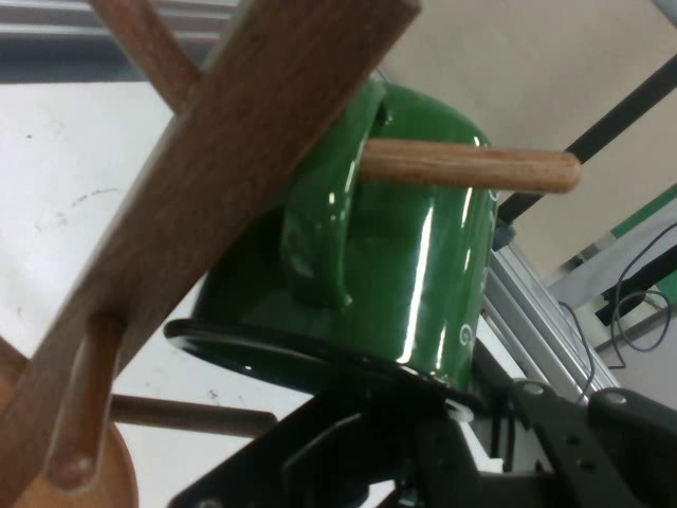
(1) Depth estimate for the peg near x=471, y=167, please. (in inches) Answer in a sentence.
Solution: The peg near x=471, y=167 appears at a camera distance of 4.8 in.
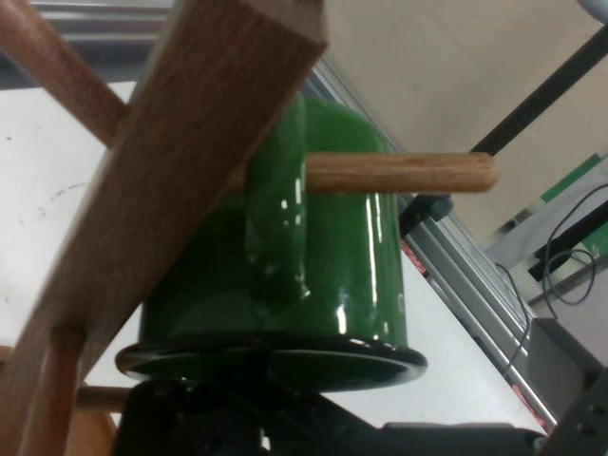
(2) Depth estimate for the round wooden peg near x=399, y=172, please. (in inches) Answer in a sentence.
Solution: The round wooden peg near x=399, y=172 appears at a camera distance of 5.1 in.
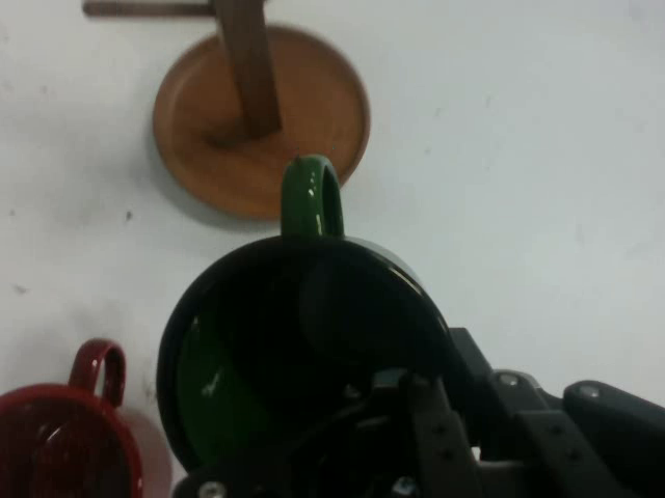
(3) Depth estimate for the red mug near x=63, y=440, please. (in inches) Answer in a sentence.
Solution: The red mug near x=63, y=440 appears at a camera distance of 15.0 in.
